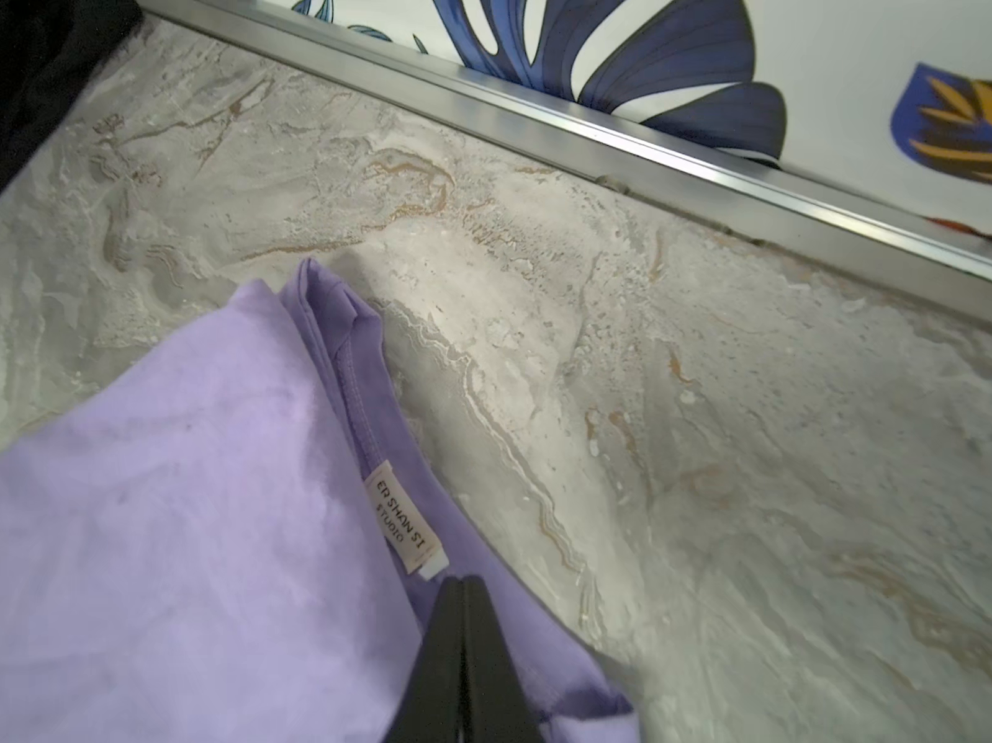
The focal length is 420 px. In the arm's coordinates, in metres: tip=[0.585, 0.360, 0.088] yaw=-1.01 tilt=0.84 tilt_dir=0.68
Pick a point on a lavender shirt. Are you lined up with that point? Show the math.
Lavender shirt: pixel (160, 585)
Going straight down, the gripper lands at: (493, 576)
Offset right in the picture ~ -0.108 m
Offset up in the picture ~ -0.002 m
Picture right, in the arm's axes = (cos(yaw), sin(yaw)) = (cos(-1.01), sin(-1.01)) = (0.532, -0.847)
Picture up, in the arm's axes = (-sin(yaw), cos(yaw)) = (0.847, 0.532)
Move = offset right * picture right + offset up * picture up = -0.108 * (0.532, -0.847) + (-0.002) * (0.847, 0.532) = (-0.059, 0.090) m
Target = tip + move = (0.585, 0.360) + (-0.059, 0.090) = (0.526, 0.450) m
Distance to move = sqrt((-0.059)**2 + 0.090**2) = 0.108 m
Lined up (within 0.02 m)? 0.108 >= 0.02, so no
